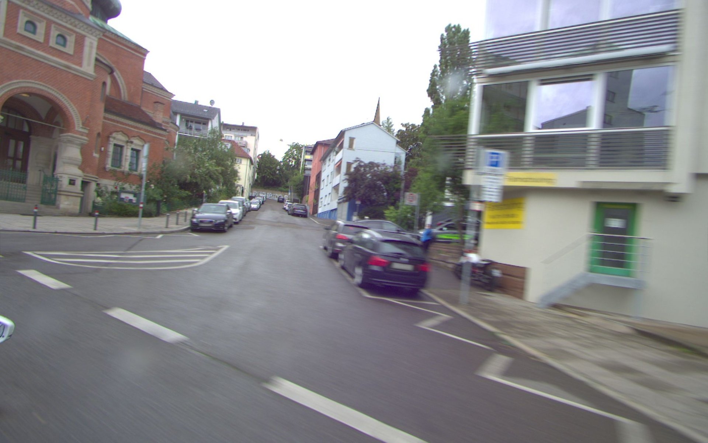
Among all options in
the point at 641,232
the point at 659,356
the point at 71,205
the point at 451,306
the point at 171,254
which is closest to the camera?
the point at 659,356

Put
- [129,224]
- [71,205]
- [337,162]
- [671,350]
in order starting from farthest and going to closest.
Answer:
[337,162] > [71,205] > [129,224] > [671,350]

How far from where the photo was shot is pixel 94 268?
285 inches

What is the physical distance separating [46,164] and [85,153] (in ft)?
7.69

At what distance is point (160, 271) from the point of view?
25.8 feet

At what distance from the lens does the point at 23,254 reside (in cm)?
775

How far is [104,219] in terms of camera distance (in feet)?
63.9

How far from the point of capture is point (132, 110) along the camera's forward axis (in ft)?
93.0

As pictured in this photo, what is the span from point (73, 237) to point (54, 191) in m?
10.4

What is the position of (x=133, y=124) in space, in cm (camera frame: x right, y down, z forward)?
(-1622, -754, 2660)

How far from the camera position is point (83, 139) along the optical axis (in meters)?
20.5

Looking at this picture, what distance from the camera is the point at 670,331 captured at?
7.44 metres

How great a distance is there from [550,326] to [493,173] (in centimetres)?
353

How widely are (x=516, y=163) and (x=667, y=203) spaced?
358cm

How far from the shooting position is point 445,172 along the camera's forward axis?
15.7 meters

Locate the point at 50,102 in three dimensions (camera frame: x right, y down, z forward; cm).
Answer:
(-1633, -664, 1948)

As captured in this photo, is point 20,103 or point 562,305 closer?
point 562,305

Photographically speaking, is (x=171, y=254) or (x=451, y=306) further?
(x=171, y=254)

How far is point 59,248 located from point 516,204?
12.4 metres

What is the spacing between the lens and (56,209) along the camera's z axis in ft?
64.9

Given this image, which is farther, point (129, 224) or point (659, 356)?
point (129, 224)

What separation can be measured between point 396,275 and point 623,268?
19.9 feet

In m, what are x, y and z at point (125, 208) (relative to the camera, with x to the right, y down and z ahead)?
(-13.57, -1.32, 21.48)
